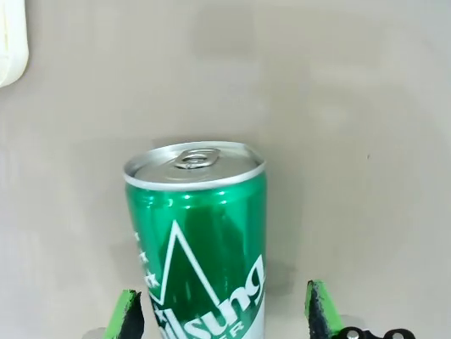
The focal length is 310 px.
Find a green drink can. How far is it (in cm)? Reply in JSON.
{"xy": [200, 254], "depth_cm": 10.1}
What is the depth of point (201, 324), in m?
0.113
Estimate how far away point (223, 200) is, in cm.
9.6
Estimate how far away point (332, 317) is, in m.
0.109
